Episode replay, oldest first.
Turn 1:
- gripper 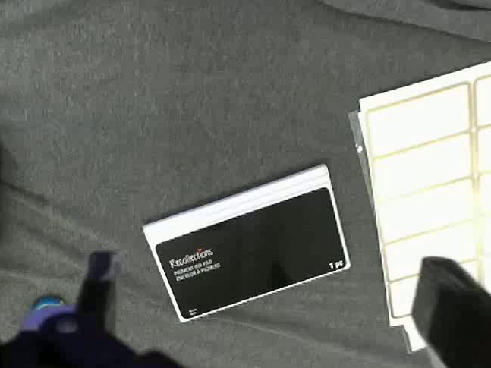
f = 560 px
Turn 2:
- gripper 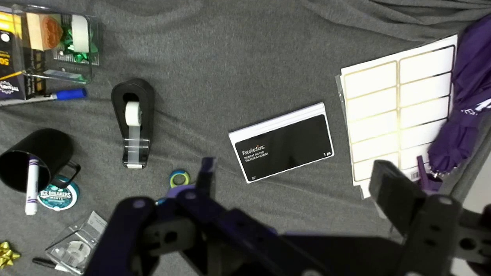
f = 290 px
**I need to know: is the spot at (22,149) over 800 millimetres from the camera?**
no

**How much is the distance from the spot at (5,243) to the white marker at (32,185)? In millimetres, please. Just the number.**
300

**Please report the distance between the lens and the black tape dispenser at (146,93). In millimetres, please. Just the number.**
486

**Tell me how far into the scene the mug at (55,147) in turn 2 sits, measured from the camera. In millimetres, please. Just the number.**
503

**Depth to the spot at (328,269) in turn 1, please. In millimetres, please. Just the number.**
632

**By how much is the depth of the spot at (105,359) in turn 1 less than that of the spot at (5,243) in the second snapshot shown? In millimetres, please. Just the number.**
547

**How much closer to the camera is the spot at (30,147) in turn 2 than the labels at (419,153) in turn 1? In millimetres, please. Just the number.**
141

